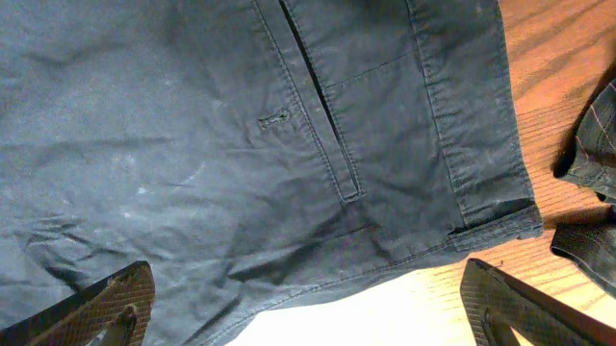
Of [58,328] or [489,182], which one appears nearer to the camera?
[58,328]

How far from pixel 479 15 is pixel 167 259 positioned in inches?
10.91

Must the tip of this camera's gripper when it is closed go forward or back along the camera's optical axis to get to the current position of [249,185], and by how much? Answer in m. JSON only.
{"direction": "forward", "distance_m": 0.131}

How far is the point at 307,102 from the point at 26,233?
0.241 meters

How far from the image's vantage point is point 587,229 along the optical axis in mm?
220

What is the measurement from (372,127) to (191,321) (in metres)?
0.223

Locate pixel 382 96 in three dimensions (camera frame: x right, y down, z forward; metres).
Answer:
(0.051, -0.049, 0.203)

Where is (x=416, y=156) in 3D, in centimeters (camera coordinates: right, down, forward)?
(7.7, -1.1, 21.6)

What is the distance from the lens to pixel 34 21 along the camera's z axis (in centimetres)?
19.3

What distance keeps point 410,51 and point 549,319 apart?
16.9 centimetres

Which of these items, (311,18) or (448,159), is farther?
(448,159)

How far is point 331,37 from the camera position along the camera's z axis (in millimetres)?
193

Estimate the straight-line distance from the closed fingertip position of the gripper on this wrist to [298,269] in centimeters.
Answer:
15.9

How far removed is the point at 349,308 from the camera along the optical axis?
26.0 cm

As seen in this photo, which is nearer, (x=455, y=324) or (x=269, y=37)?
(x=269, y=37)

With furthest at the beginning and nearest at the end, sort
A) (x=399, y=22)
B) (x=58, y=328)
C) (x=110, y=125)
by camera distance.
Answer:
(x=110, y=125) → (x=399, y=22) → (x=58, y=328)

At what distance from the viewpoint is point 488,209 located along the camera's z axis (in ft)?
0.741

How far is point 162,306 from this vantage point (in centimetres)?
26.3

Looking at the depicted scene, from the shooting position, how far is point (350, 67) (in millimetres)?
198

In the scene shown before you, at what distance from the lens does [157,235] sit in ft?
0.790

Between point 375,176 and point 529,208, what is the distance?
0.114 meters

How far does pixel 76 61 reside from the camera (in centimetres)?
20.0

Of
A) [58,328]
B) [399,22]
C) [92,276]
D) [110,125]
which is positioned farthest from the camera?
[92,276]

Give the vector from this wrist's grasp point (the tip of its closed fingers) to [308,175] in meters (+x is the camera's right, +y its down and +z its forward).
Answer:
(0.003, -0.032, 0.127)

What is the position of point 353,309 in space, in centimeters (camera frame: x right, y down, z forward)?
(4.1, 11.6, 26.0)

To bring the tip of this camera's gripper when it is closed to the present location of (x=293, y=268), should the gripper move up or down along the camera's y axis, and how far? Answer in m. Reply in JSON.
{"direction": "down", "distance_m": 0.042}
